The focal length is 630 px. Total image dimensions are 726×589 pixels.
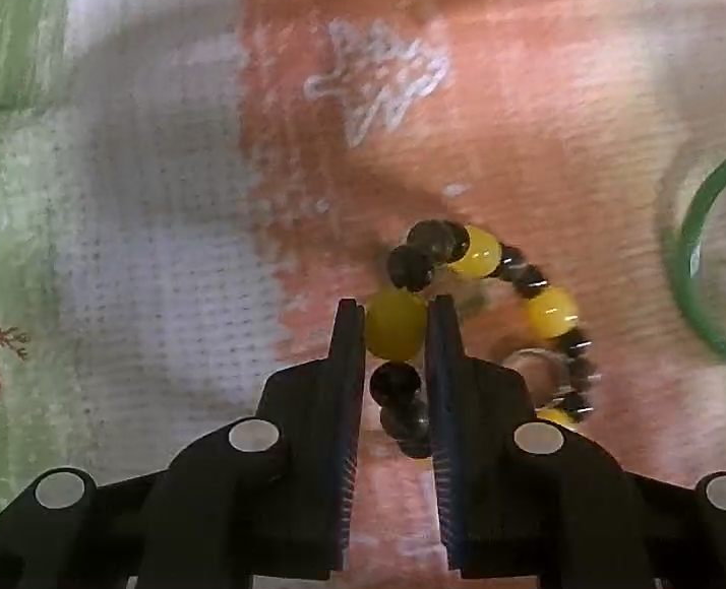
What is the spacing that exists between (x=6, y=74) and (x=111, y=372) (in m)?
0.12

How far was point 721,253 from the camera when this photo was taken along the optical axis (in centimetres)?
18.2

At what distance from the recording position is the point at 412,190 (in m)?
0.19

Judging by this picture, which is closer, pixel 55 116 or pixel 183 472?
pixel 183 472

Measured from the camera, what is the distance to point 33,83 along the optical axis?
0.616ft

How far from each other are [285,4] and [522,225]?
0.11 metres

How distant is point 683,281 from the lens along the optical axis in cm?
18.1

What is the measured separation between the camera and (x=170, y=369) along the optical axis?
173mm

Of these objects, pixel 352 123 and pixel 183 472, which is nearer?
pixel 183 472

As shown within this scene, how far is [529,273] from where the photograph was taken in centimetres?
17.9

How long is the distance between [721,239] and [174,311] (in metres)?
0.17

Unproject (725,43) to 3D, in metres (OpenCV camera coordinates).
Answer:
(0.133, -0.087, 0.187)

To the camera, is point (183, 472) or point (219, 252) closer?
point (183, 472)

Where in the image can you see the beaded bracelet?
(489, 327)

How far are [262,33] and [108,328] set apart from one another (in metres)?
0.10

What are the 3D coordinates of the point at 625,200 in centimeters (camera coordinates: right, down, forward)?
(8.4, -2.8, 18.6)

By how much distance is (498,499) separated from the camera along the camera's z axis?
2.97 inches

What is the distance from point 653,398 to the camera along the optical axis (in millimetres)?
176
